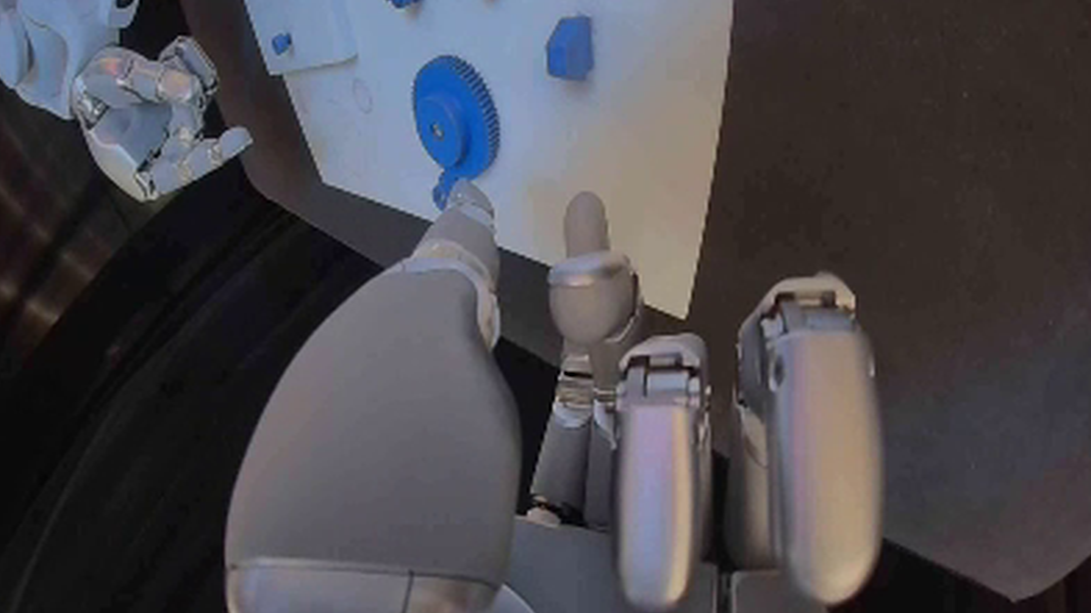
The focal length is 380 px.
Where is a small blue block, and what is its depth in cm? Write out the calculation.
Pixel: (573, 40)
Edges: (570, 18), (570, 79)
Apparent size = 79 - 18 = 61 px
True size ≈ 2.2 cm
Depth = focal length · true size / apparent size = 380 · 2.2 / 61 = 13.7 cm
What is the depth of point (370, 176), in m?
0.32
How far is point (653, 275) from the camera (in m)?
0.20
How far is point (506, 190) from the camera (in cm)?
23.3
